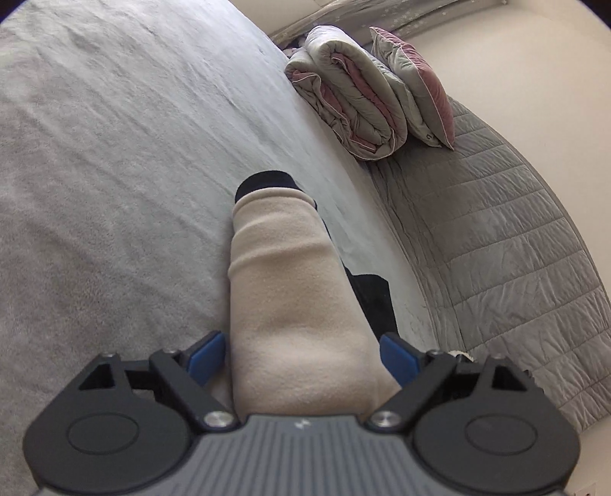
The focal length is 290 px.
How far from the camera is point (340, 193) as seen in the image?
55.1 centimetres

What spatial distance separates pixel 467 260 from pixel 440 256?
9.0cm

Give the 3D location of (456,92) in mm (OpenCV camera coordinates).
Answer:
(888, -1016, 1229)

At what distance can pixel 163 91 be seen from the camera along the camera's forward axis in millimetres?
203

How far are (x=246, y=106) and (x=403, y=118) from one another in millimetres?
787

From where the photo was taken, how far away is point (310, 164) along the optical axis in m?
0.472

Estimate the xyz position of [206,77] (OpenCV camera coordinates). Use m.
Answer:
(-0.120, -0.244, 0.290)

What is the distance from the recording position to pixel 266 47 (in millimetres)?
794

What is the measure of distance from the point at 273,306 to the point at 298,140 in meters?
0.424

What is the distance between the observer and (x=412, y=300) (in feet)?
2.144

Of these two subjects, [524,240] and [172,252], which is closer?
[172,252]

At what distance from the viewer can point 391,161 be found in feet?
3.566

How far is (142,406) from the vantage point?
0.060 meters

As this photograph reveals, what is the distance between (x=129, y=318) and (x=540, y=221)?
1101 mm

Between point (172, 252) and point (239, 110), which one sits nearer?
point (172, 252)

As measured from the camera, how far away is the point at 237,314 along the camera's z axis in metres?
0.147

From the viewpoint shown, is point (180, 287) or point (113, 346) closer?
point (113, 346)

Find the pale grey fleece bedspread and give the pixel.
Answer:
(114, 171)
